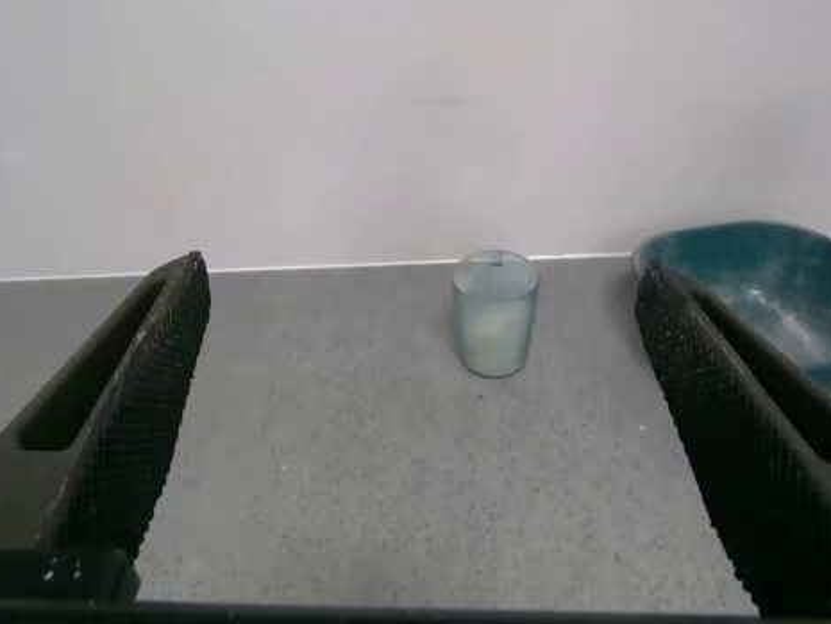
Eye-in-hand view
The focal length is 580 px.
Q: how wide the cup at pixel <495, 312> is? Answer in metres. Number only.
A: 0.074
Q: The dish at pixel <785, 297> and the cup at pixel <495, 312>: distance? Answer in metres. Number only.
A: 0.332
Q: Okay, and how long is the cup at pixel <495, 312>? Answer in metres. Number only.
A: 0.130
